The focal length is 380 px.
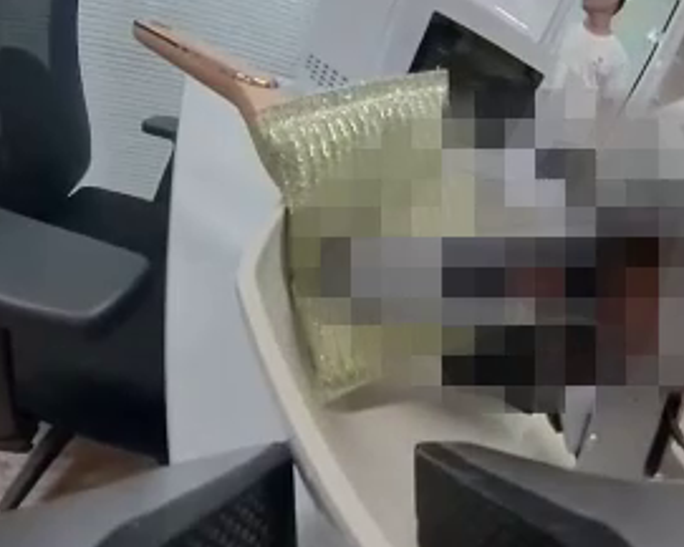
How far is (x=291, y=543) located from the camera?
103 millimetres

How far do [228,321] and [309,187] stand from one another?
99mm

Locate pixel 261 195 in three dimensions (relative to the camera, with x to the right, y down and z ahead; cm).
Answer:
(-7.2, -6.9, 32.9)

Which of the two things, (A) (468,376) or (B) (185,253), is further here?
(B) (185,253)

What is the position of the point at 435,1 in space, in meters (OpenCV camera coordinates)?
(0.119, -0.348, 0.413)

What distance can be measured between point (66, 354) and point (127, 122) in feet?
3.689

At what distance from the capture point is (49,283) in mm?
204

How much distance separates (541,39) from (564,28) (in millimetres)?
167

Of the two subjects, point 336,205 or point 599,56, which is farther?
point 599,56

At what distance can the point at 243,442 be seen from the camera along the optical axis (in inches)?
6.00

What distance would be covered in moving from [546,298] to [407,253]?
0.161 feet

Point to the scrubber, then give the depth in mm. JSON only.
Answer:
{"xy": [362, 187], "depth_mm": 139}

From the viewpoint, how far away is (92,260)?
23.0cm

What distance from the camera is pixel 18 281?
0.196 meters

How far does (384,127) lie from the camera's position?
0.143 meters

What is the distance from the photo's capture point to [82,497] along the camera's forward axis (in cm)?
6.9

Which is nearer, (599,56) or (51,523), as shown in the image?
(51,523)

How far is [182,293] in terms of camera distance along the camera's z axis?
0.205 m
